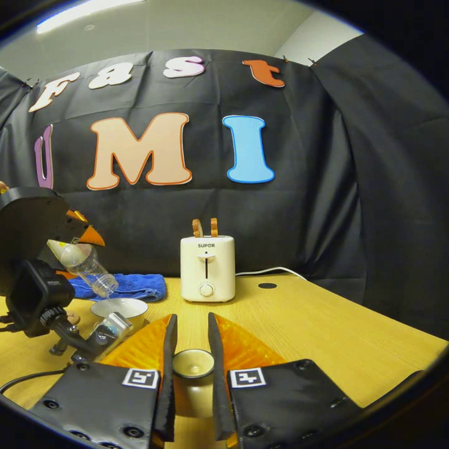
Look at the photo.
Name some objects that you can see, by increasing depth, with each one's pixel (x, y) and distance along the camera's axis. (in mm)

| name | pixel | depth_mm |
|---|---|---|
| beige cup | [134, 310] | 267 |
| white toaster | [207, 263] | 437 |
| blue towel | [146, 287] | 471 |
| orange letter | [162, 138] | 645 |
| blue letter | [250, 166] | 649 |

